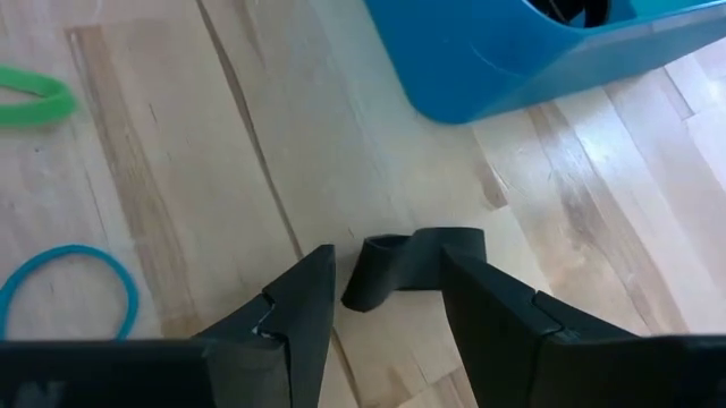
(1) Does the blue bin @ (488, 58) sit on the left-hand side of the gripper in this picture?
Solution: Nope
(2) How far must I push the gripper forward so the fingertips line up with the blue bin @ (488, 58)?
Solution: 19 millimeters
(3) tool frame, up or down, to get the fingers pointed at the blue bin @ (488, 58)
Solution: Up
